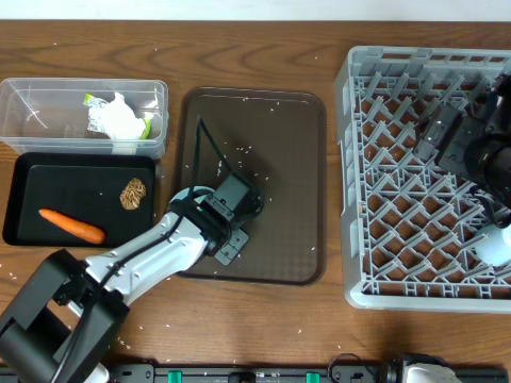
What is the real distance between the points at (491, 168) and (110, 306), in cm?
40.0
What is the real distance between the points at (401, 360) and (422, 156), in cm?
29.9
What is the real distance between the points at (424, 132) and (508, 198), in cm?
17.1
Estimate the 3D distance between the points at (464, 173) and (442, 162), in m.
0.030
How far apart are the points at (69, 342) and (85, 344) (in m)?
0.016
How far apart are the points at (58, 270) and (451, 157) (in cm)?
44.8
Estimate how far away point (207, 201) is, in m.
0.688
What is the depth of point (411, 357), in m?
0.700
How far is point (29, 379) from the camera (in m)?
0.446
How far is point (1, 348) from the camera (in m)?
0.454
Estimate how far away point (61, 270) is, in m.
0.448
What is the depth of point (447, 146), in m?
0.558
